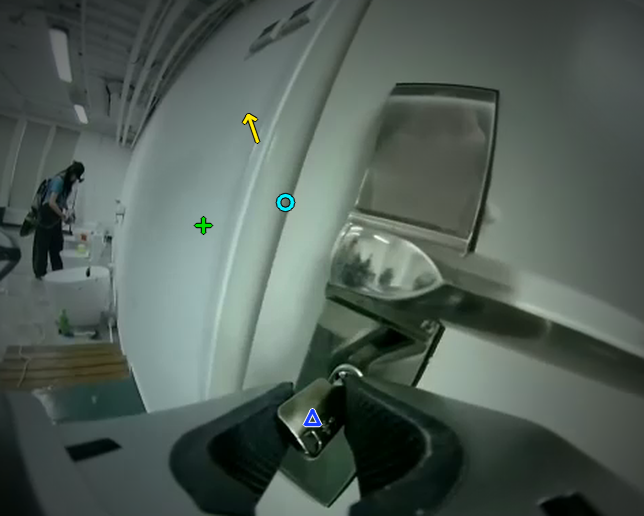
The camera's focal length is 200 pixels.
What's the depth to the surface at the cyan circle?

23.1cm from the camera.

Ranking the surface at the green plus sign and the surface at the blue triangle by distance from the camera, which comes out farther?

The surface at the green plus sign, it's more distant.

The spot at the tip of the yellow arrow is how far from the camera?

Close to 34.8cm.

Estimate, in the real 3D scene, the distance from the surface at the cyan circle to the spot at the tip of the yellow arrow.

About 26.1cm, straight-line.

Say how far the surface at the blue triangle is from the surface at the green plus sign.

I'd say 40.0cm.

